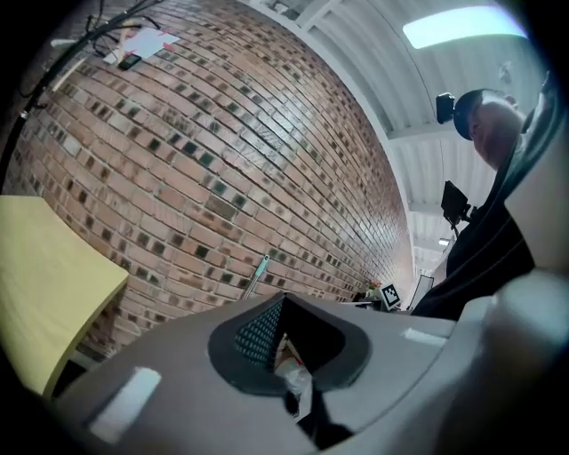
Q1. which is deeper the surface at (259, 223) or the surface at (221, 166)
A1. The surface at (259, 223).

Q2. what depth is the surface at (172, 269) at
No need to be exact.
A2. Approx. 0.40m.

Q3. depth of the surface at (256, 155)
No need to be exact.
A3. Approx. 0.52m.

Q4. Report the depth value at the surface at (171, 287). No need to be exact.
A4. Approx. 0.40m.

